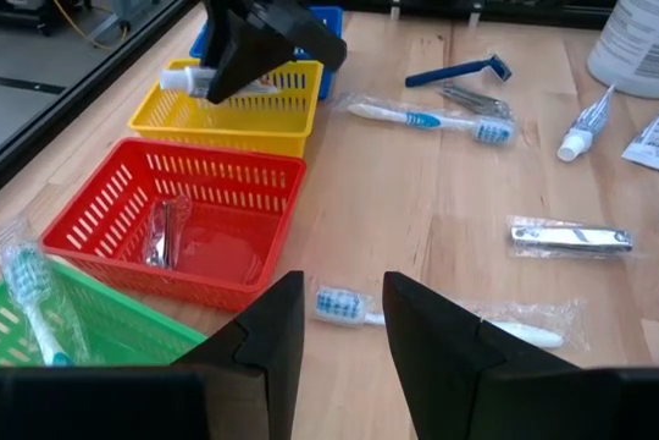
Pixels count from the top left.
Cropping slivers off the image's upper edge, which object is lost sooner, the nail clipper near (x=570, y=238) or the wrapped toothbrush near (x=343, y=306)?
the nail clipper

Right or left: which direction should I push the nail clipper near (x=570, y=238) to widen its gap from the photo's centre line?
right

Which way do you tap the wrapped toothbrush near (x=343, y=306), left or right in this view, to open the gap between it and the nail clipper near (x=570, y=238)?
left

